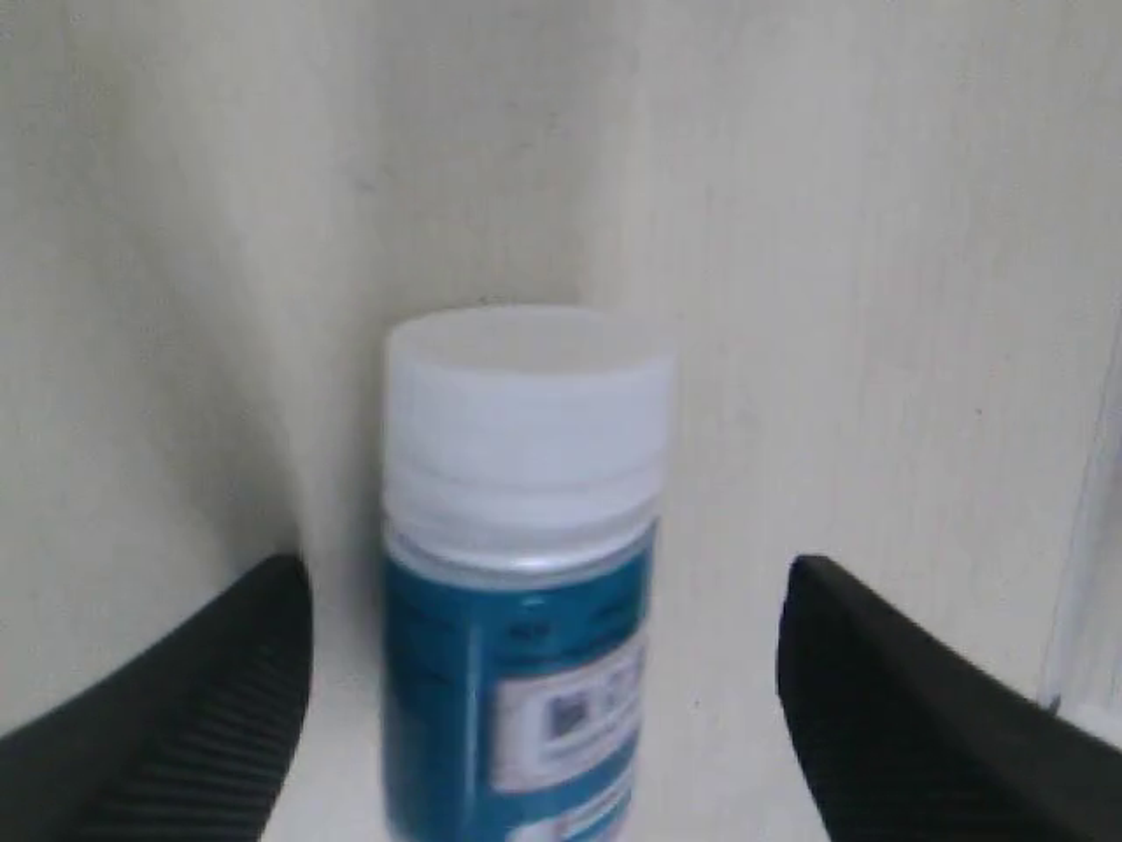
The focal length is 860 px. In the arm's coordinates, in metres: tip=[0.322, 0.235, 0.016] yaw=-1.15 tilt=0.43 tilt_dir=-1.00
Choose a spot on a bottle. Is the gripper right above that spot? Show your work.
Bottle: at (525, 562)
Spot straight below the gripper: (555, 612)
Error right in the picture ≈ -0.011 m
Error up in the picture ≈ 0.017 m
Picture right, in the arm's axes = (cos(yaw), sin(yaw)) = (cos(-1.15), sin(-1.15)) = (0.408, -0.913)
Picture up, in the arm's axes = (-sin(yaw), cos(yaw)) = (0.913, 0.408)
Move = error right × picture right + error up × picture up = -0.011 × (0.408, -0.913) + 0.017 × (0.913, 0.408) = (0.011, 0.017) m
New position = tip + move = (0.322, 0.235) + (0.011, 0.017) = (0.333, 0.252) m
Length of the move = √(0.011² + 0.017²) = 0.02025 m
Lined up (within 0.02 m)? 0.02025 ≥ 0.02, so no
